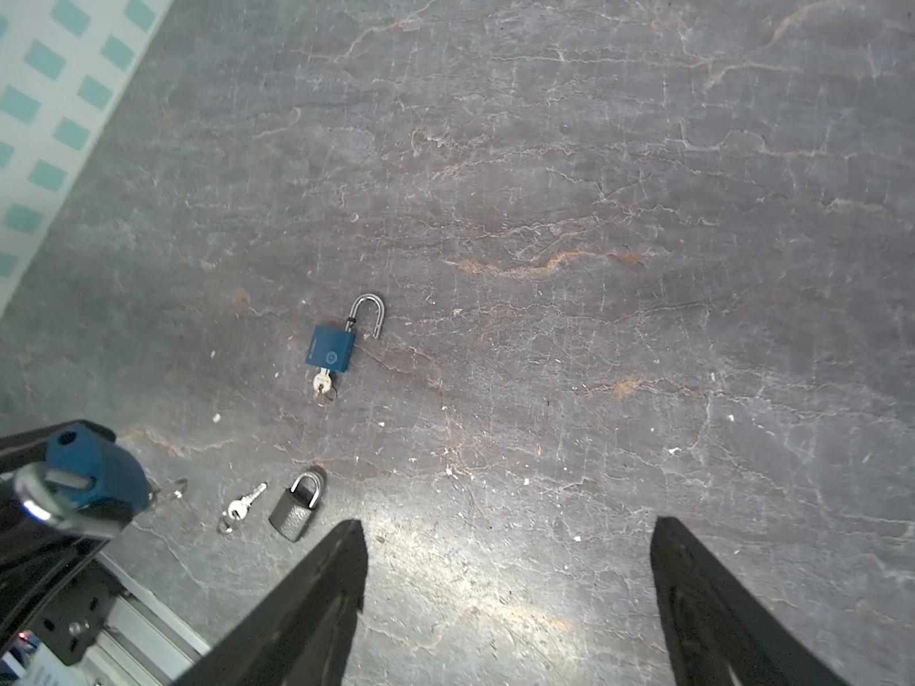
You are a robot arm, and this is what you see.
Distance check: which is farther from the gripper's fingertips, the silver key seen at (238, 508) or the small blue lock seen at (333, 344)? silver key
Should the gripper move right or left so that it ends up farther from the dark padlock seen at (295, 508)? right
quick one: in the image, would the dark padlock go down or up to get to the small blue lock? up
